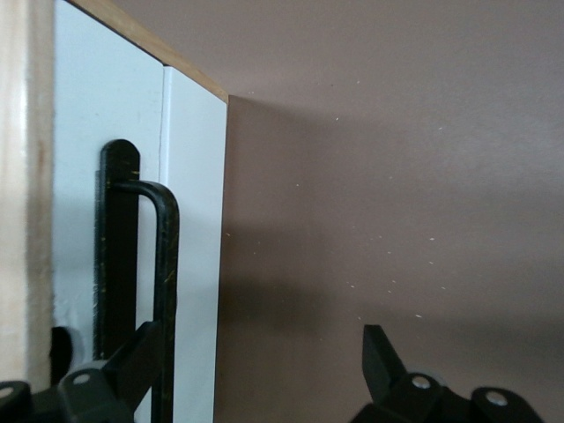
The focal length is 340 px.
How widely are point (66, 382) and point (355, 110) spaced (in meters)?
0.281

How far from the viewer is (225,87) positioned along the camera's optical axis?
328mm

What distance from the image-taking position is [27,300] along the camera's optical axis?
0.445ft

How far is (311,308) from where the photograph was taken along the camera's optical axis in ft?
1.068

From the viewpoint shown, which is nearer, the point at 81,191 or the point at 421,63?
the point at 81,191

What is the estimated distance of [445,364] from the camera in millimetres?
302

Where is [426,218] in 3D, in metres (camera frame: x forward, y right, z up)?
(0.298, 0.124, -0.003)

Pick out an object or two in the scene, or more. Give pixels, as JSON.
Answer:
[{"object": "single black wire U-shaped handle", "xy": [162, 291]}]

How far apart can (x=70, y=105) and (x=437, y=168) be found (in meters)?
0.269

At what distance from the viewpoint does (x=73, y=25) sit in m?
0.147

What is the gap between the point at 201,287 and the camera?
0.295 m

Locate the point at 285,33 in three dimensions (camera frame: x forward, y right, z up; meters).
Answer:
(0.313, 0.000, 0.168)

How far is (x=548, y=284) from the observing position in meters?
0.281

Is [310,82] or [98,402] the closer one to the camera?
[98,402]

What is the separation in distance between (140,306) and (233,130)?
0.196 m

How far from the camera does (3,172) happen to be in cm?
13.5

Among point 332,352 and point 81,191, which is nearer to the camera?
point 81,191

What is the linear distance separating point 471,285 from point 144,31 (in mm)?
311
